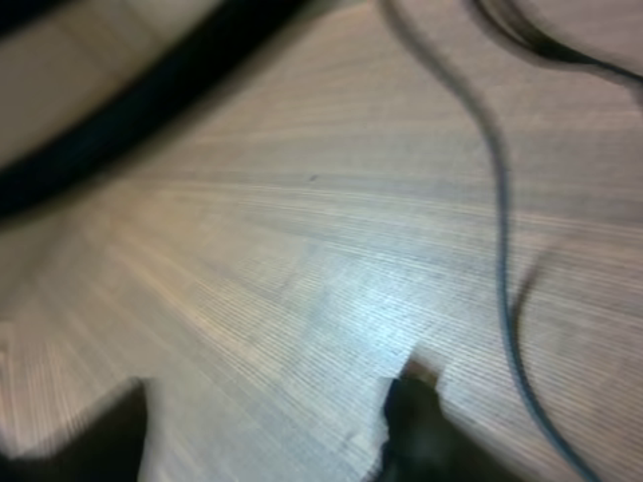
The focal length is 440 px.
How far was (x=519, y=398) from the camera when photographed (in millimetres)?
187

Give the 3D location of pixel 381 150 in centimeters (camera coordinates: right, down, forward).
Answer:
(4.3, -6.7, 32.5)

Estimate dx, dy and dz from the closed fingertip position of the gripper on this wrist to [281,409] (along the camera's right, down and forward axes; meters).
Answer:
(-0.013, 0.063, 0.156)

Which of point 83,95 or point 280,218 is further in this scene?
point 83,95

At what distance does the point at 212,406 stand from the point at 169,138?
455mm

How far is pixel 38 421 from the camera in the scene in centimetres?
40.8

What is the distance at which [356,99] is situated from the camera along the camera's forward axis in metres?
0.381

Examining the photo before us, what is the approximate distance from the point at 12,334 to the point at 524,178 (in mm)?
670

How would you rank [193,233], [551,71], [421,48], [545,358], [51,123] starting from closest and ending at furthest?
1. [545,358]
2. [551,71]
3. [421,48]
4. [193,233]
5. [51,123]

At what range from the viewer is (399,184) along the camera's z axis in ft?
0.968

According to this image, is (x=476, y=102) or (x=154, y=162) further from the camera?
(x=154, y=162)

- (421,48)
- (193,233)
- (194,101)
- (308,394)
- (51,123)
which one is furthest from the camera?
(51,123)

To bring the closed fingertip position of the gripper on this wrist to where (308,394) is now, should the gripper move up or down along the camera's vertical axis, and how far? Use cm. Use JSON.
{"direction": "down", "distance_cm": 5.2}

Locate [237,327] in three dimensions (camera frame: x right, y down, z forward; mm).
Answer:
(-61, 63, 311)

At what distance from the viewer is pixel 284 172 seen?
1.268 feet

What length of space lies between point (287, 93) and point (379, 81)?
0.425ft

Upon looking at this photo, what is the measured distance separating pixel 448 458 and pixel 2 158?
31.93 inches

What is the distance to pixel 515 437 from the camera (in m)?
0.181

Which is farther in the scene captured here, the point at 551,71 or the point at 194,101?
the point at 194,101

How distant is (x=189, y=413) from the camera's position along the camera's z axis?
0.292 metres

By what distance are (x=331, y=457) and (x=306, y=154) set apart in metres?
0.246

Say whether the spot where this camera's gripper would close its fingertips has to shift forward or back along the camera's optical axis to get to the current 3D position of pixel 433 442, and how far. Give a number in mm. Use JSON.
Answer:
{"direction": "back", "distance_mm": 25}

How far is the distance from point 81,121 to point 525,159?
725 millimetres

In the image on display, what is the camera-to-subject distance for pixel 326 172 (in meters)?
0.350

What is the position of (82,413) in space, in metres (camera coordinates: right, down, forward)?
(-0.214, 0.155, 0.369)

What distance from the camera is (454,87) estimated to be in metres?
0.316

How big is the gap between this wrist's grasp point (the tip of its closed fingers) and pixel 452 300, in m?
0.154
